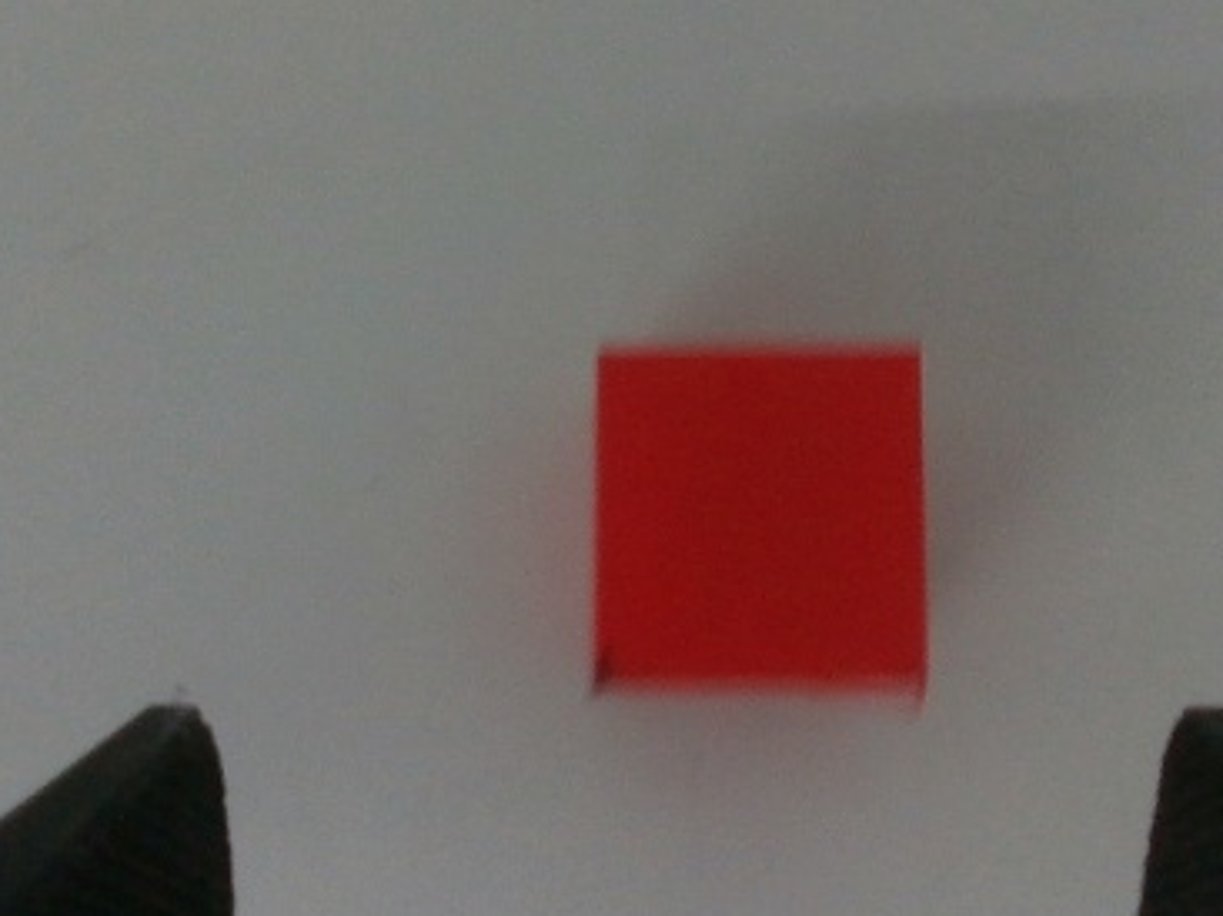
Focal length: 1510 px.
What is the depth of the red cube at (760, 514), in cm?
22.6
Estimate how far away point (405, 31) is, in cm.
28.8
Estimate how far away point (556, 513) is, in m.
0.276
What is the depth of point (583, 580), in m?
0.275
